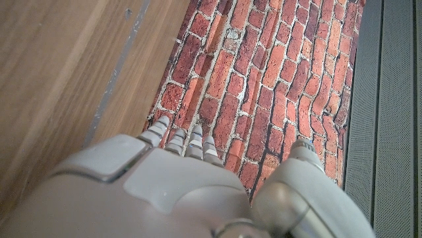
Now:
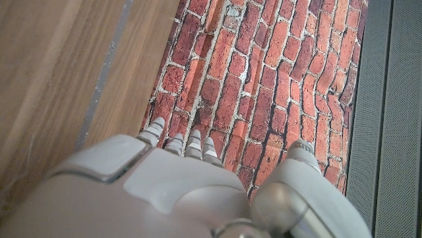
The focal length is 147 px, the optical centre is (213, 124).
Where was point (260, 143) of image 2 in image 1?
[256, 162]
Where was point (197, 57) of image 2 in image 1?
[196, 76]
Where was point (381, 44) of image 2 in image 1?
[372, 67]
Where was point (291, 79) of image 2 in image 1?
[287, 99]
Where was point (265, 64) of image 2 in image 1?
[262, 85]
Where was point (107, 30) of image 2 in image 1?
[111, 61]
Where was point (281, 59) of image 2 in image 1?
[278, 80]
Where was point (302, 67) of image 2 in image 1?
[298, 89]
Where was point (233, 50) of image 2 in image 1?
[232, 71]
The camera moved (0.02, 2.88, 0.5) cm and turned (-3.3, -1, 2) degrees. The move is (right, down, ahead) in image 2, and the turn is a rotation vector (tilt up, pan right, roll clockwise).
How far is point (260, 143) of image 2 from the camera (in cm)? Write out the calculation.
Same point in image 1: (256, 162)
Lens distortion: small
Corrected for the turn = (256, 162) rotated by (3.3, 1, -2) degrees = (259, 152)
Disparity in y = 152 − 143 = 9 px, too small to triangulate
Depth by eye ≈ 52.1 cm
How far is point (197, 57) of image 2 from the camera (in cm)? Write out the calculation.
Same point in image 1: (196, 76)
Lens distortion: small, but non-square pixels can throw off triangulation
Depth by eye ≈ 51.1 cm
